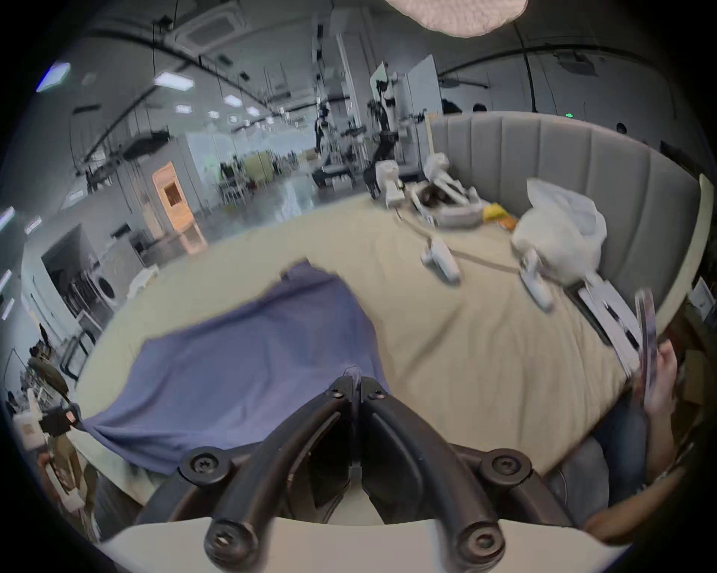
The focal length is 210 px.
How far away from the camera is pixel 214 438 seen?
0.210 metres

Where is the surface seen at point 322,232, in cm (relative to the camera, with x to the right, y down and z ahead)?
(-12.6, -18.6, 71.1)

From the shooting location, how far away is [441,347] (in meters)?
0.296

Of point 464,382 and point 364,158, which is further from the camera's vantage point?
point 364,158

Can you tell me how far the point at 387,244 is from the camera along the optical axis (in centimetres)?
56.4

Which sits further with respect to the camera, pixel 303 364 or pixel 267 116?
pixel 267 116

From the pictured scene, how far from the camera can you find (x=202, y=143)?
4.464 metres

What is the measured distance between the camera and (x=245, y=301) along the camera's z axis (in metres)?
0.474

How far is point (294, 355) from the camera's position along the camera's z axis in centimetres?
32.9

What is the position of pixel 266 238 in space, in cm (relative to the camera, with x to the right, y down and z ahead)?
(-37.8, -19.8, 80.0)

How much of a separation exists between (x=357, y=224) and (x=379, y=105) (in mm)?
2230

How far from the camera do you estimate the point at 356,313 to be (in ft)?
1.231

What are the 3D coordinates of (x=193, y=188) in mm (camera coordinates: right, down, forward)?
(-5160, -3082, 4835)

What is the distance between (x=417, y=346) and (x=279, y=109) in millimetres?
7878

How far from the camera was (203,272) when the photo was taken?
68.2 centimetres

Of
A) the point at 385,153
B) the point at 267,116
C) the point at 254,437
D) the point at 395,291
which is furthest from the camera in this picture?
the point at 267,116

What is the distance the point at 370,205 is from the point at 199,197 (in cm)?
706.7

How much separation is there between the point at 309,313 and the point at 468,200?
586mm

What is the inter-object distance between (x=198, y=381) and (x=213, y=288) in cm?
34.3

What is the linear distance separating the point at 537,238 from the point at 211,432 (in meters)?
0.740

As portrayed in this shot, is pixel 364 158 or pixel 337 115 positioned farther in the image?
pixel 337 115

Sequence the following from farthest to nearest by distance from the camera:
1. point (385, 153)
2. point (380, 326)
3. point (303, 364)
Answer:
point (385, 153) > point (380, 326) > point (303, 364)

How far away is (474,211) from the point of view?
0.543 m
